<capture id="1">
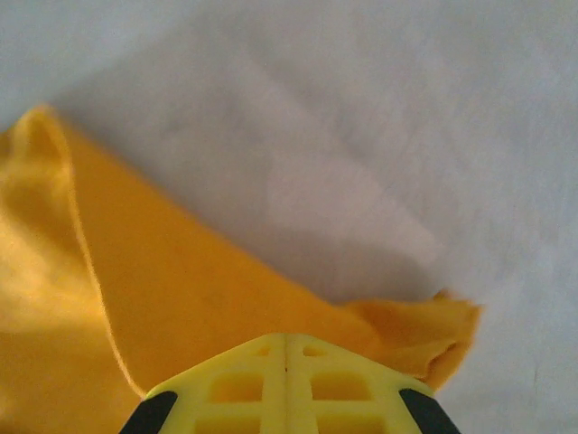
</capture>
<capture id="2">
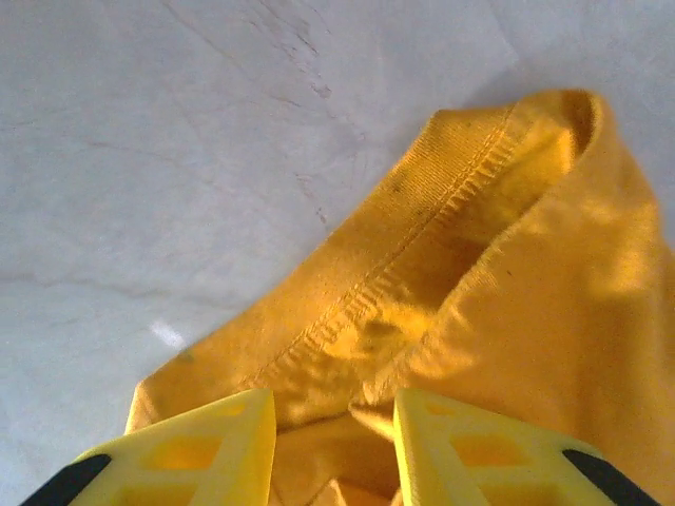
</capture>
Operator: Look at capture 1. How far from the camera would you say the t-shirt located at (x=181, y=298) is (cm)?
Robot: roughly 14.4 cm
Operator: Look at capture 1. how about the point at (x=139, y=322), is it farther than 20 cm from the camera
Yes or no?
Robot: no
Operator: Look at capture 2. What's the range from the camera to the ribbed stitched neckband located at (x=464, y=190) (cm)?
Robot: roughly 13.1 cm
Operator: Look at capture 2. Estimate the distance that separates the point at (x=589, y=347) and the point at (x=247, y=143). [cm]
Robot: roughly 12.4 cm
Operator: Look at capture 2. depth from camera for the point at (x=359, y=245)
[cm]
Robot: roughly 13.8 cm
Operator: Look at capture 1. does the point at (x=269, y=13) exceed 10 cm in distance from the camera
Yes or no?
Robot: yes
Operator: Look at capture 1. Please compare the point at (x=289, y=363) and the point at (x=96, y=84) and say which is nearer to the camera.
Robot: the point at (x=289, y=363)
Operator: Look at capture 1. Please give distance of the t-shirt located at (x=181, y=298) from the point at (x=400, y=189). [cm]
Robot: roughly 11.0 cm
